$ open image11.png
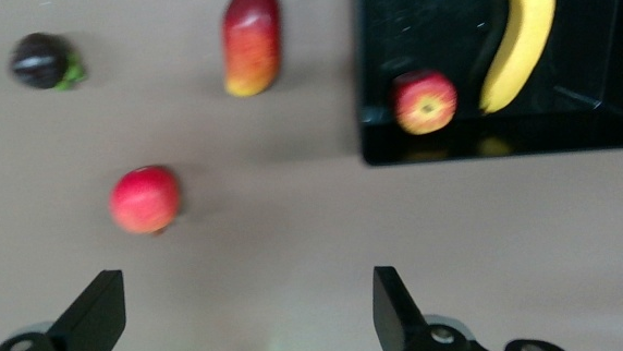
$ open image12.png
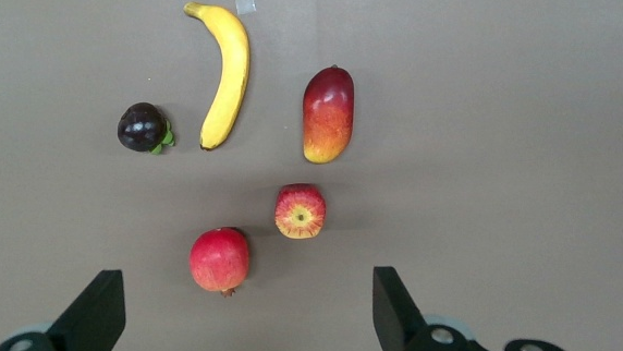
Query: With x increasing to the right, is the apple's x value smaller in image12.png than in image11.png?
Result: yes
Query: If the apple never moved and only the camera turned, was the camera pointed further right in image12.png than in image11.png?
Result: yes
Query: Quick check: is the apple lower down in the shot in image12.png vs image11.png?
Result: yes
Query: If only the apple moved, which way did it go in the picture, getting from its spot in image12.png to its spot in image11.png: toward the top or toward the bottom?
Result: toward the top
